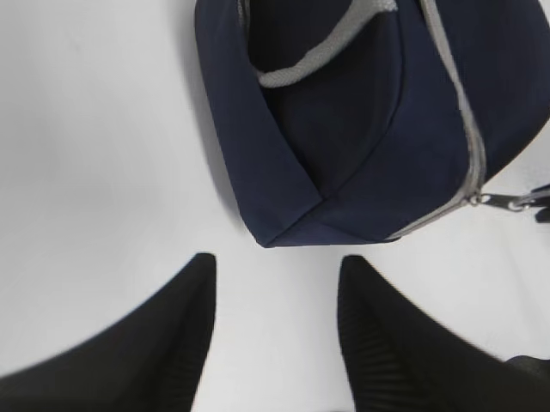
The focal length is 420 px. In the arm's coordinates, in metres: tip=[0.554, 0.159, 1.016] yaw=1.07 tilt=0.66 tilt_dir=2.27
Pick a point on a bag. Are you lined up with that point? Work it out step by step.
Bag: pixel (362, 112)
Spot straight below the gripper: (195, 297)
Error right in the image ~ 0.052 m
Error up in the image ~ 0.087 m
Image right, in the arm's axes = (cos(yaw), sin(yaw)) = (cos(1.07), sin(1.07)) = (0.480, 0.877)
Image up, in the arm's axes = (-sin(yaw), cos(yaw)) = (-0.877, 0.480)
Move = error right * image right + error up * image up = 0.052 * (0.480, 0.877) + 0.087 * (-0.877, 0.480) = (-0.051, 0.087) m
New position = tip + move = (0.554, 0.159) + (-0.051, 0.087) = (0.503, 0.246) m
Distance to move = sqrt((-0.051)**2 + 0.087**2) = 0.101 m
Lined up (within 0.02 m)? 0.101 >= 0.02, so no
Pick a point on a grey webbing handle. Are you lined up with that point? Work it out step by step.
Grey webbing handle: pixel (318, 55)
Spot straight below the gripper: (195, 297)
Error right in the image ~ 0.037 m
Error up in the image ~ 0.123 m
Image right, in the arm's axes = (cos(yaw), sin(yaw)) = (cos(1.07), sin(1.07)) = (0.480, 0.877)
Image up, in the arm's axes = (-sin(yaw), cos(yaw)) = (-0.877, 0.480)
Move = error right * image right + error up * image up = 0.037 * (0.480, 0.877) + 0.123 * (-0.877, 0.480) = (-0.090, 0.091) m
New position = tip + move = (0.554, 0.159) + (-0.090, 0.091) = (0.464, 0.250) m
Distance to move = sqrt((-0.090)**2 + 0.091**2) = 0.128 m
Lined up (within 0.02 m)? 0.128 >= 0.02, so no
